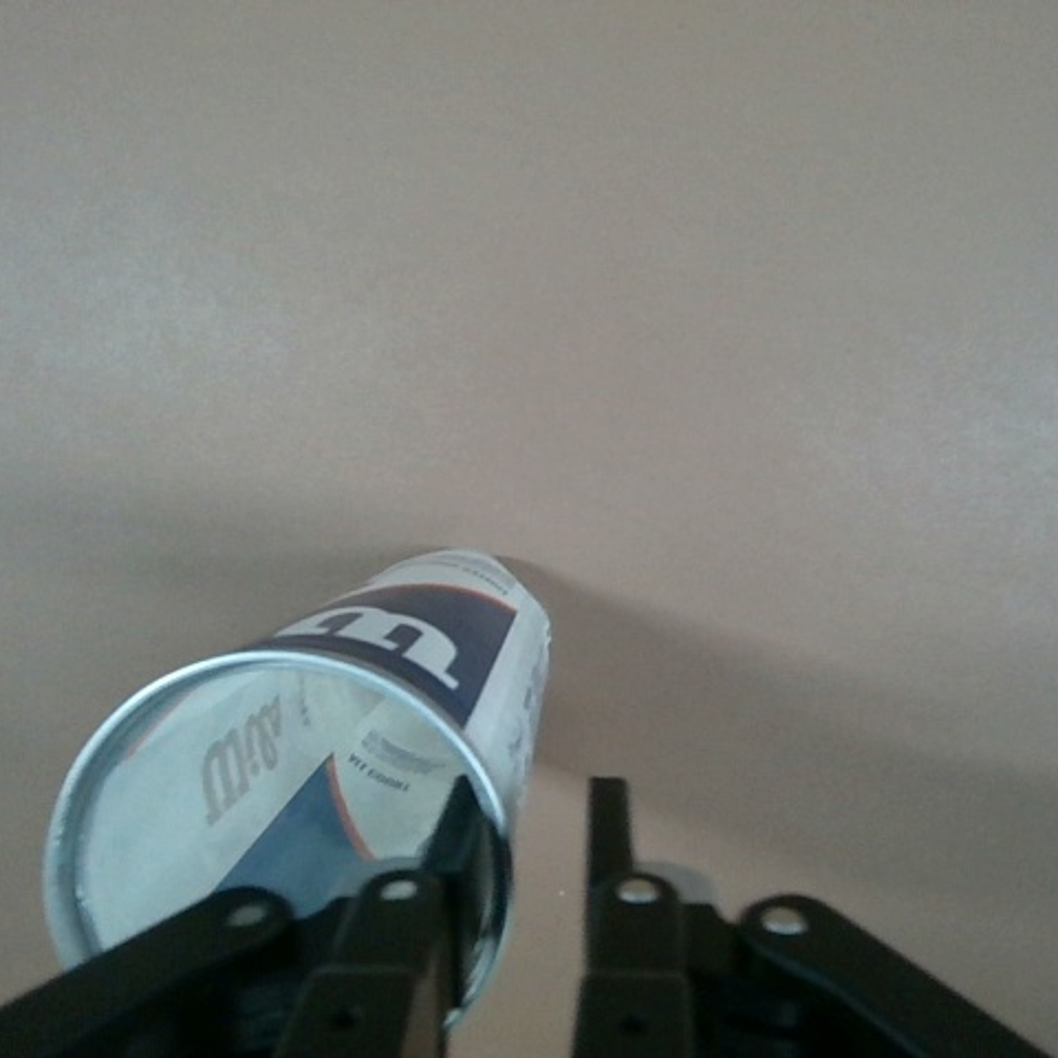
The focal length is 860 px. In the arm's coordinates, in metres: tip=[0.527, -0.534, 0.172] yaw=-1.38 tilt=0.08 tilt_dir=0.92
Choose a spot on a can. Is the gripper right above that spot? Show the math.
Can: at (289, 765)
Spot straight below the gripper: (591, 680)
Offset right in the picture ≈ -0.064 m
Offset up in the picture ≈ 0.008 m (measured in the arm's xy plane; from this camera angle, the point appears below the landing spot)
Picture right, in the arm's axes = (cos(yaw), sin(yaw)) = (cos(-1.38), sin(-1.38)) = (0.190, -0.982)
Picture up, in the arm's axes = (-sin(yaw), cos(yaw)) = (0.982, 0.190)
Move = offset right · picture right + offset up · picture up = -0.064 · (0.190, -0.982) + 0.008 · (0.982, 0.190) = (-0.004, 0.064) m
Target = tip + move = (0.527, -0.534) + (-0.004, 0.064) = (0.523, -0.470) m
Length of the move = √((-0.004)² + 0.064²) = 0.064 m
Lined up (within 0.02 m)? 0.064 ≥ 0.02, so no
